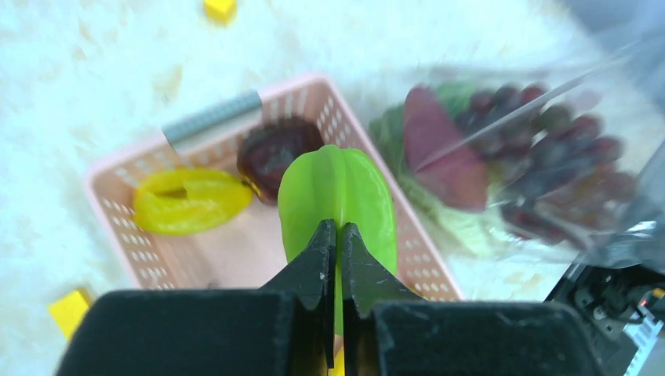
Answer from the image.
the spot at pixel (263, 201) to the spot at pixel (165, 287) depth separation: 4.2 centimeters.
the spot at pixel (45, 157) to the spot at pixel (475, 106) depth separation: 4.3 centimeters.
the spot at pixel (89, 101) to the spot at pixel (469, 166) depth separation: 7.4 centimeters.
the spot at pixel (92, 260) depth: 29.7 centimeters.
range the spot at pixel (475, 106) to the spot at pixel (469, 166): 5.0 centimeters.
